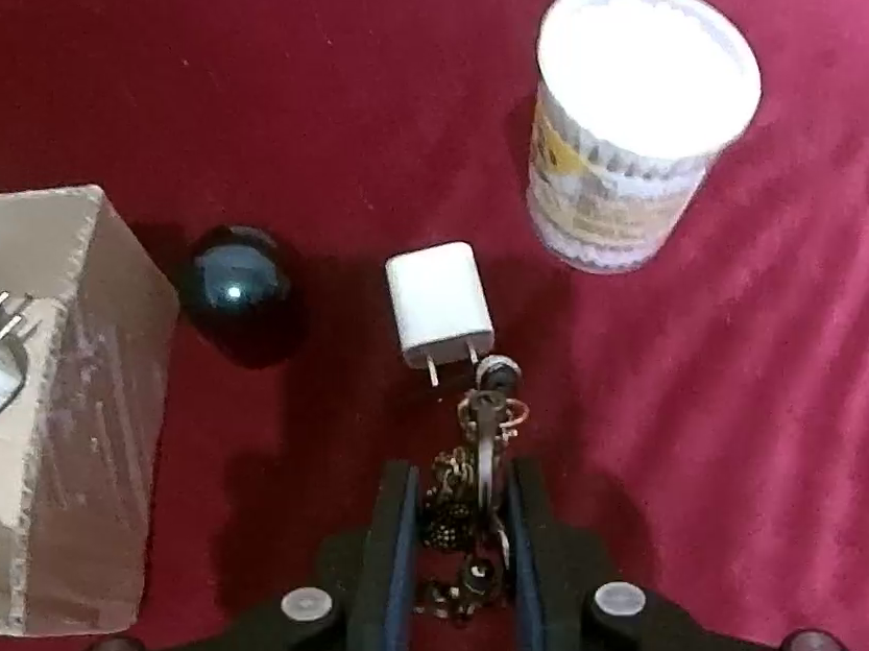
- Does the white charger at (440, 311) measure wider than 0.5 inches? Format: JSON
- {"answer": true}
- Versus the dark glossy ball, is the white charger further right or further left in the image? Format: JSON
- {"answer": "right"}
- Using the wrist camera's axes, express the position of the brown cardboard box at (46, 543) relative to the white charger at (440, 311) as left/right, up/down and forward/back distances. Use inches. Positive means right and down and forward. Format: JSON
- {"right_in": -3.6, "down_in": 2.1, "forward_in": -2.8}
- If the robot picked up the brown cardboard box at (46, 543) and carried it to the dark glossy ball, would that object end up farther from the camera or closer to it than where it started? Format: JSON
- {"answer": "farther"}
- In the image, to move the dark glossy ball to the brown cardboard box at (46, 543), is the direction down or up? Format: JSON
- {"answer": "down"}
